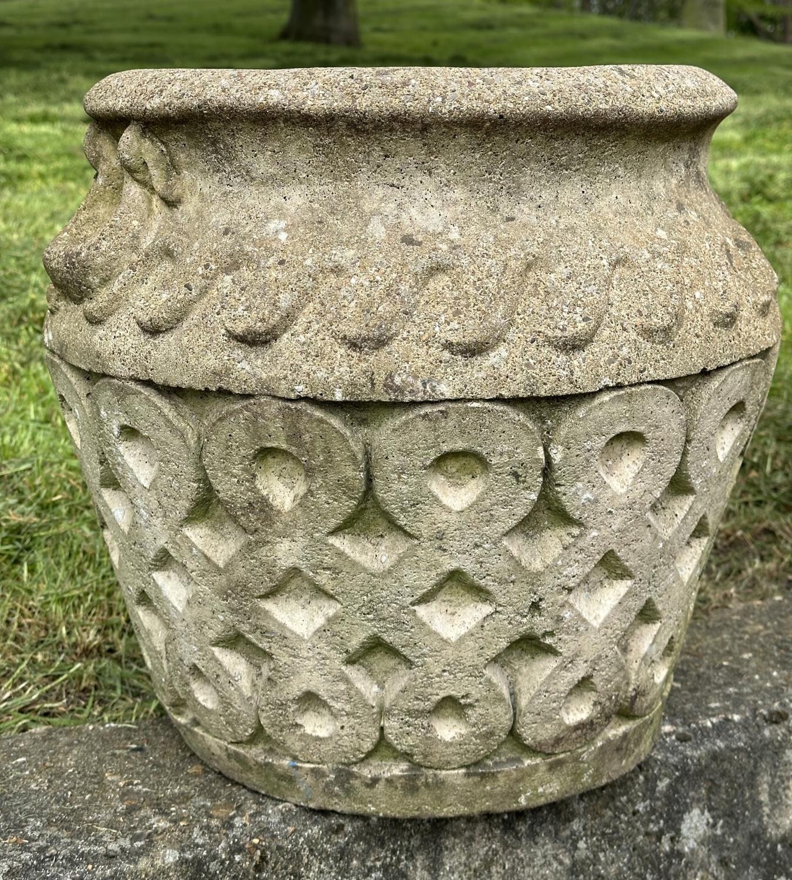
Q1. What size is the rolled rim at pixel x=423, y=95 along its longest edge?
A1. 14.8 inches.

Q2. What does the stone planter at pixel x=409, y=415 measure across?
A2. 17.7 inches.

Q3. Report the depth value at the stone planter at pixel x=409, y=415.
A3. 35.9 inches.

